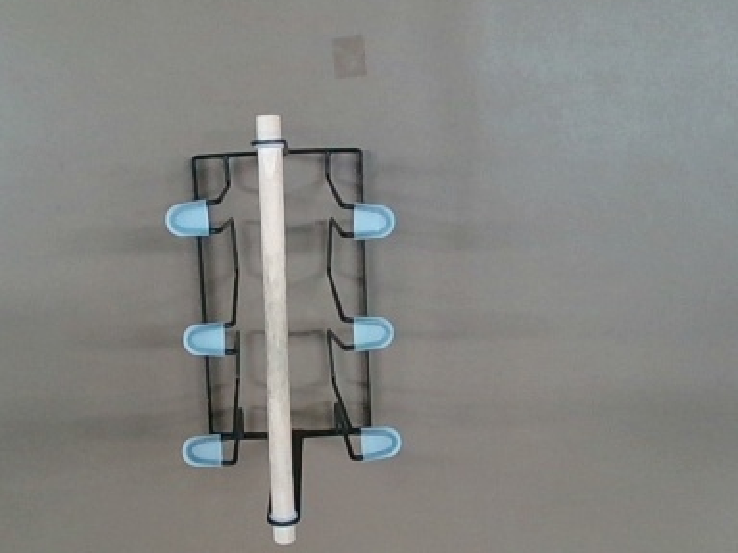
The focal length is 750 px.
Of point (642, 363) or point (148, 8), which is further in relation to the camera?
point (642, 363)

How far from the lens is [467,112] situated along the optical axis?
0.585 metres

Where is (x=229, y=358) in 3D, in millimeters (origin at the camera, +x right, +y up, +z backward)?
(-113, -66, -594)

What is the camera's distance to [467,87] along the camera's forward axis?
1.914 feet

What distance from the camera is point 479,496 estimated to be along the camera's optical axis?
0.625 meters

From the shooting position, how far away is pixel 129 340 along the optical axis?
58.5 centimetres

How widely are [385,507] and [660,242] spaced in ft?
1.008

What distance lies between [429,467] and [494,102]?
296 mm

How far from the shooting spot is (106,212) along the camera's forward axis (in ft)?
1.873

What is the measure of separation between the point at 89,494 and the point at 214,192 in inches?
10.77

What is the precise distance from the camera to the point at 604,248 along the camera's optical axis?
0.608 m

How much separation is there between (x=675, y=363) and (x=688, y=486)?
0.108 meters

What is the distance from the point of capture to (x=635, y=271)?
0.612 m

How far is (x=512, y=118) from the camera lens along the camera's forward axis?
58.9 centimetres

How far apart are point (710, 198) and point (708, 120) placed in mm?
60

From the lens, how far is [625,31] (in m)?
0.588

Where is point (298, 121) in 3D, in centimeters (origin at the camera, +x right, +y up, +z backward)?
(-5.5, 11.8, -57.6)

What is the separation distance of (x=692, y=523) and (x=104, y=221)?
547 millimetres

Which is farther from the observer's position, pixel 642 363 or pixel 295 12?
pixel 642 363

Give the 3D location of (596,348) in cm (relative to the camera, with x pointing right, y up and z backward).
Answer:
(18.2, -5.9, -61.7)
